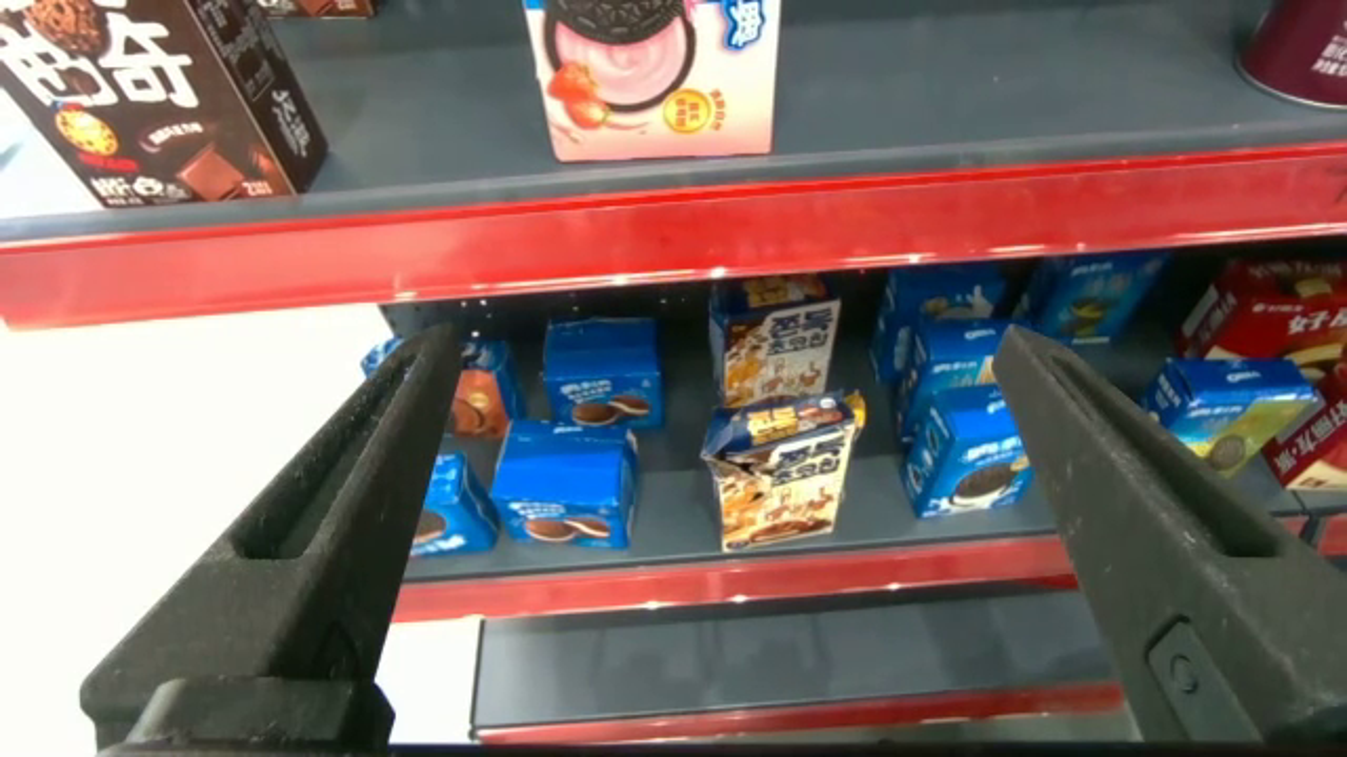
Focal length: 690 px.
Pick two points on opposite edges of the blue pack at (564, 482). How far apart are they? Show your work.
Real span ~ 10.2 cm
Endpoints: (559, 541), (569, 426)
Span in the image = sqrt((569 - 559)**2 + (541 - 426)**2) = 115 px
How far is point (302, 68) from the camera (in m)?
0.359
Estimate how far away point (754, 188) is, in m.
0.285
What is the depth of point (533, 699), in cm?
92.7
